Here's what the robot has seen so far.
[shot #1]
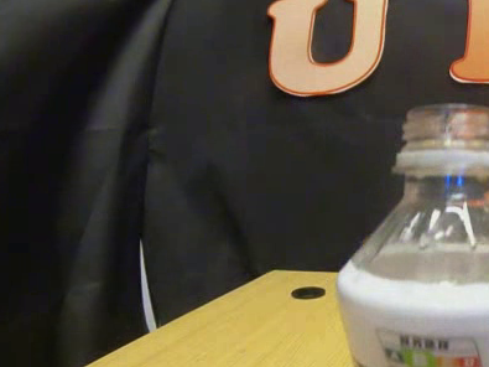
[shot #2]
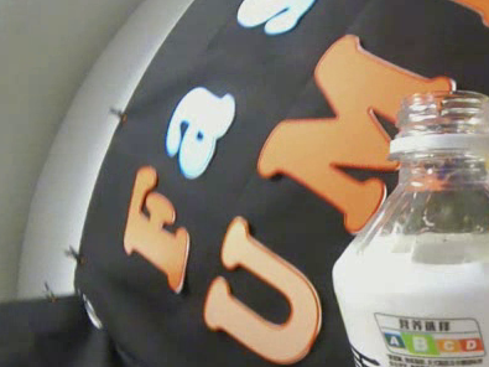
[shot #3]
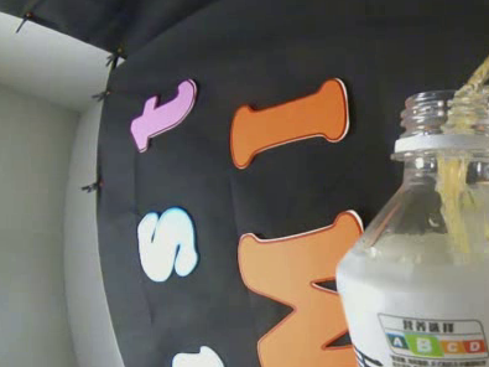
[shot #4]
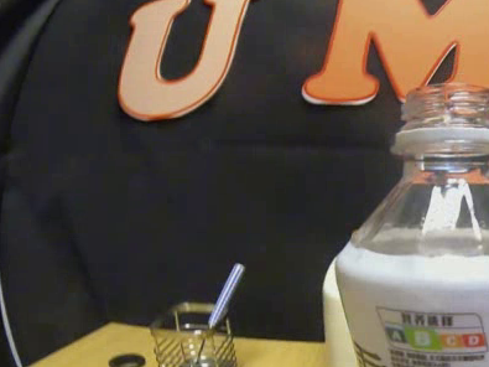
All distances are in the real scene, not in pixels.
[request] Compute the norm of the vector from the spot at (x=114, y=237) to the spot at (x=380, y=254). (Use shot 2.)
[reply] Roughly 124.0 cm.
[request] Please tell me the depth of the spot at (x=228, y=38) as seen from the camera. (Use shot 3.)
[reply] Around 110.1 cm.
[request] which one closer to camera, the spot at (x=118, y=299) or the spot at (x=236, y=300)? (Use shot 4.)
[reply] Closer: the spot at (x=236, y=300)
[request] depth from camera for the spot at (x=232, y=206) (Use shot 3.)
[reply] It's roughly 91.8 cm from the lens.
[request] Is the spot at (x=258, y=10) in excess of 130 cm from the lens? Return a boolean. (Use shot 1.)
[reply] false
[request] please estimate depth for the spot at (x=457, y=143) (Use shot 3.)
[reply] Around 8.2 cm.
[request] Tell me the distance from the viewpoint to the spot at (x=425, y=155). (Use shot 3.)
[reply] 8.7 cm, roughly.
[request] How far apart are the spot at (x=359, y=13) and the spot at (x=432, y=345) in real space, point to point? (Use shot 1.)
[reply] Around 81.6 cm.
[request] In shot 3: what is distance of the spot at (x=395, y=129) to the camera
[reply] About 71.1 cm from the camera.
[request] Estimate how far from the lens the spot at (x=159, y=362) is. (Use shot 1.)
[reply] It's roughly 38.3 cm from the lens.
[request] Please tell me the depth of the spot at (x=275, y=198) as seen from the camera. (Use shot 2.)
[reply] It's about 82.3 cm away.
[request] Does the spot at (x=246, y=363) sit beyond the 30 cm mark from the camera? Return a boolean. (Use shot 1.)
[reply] true
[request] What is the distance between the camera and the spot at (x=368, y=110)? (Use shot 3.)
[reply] Its depth is about 75.9 cm.
